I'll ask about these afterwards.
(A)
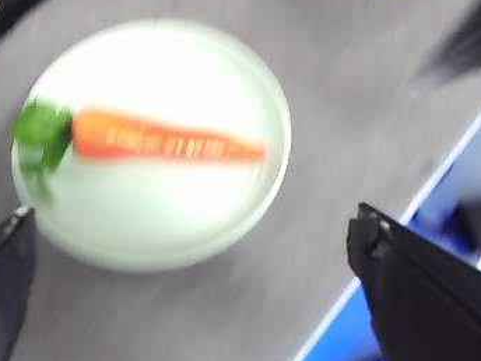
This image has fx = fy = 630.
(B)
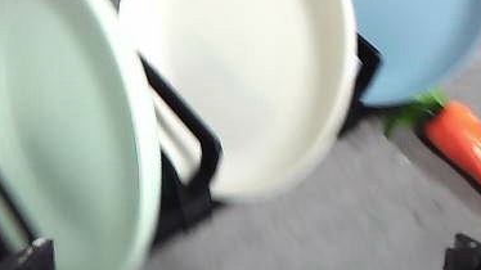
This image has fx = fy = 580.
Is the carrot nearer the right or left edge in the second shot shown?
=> right
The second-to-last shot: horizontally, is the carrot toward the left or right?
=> left
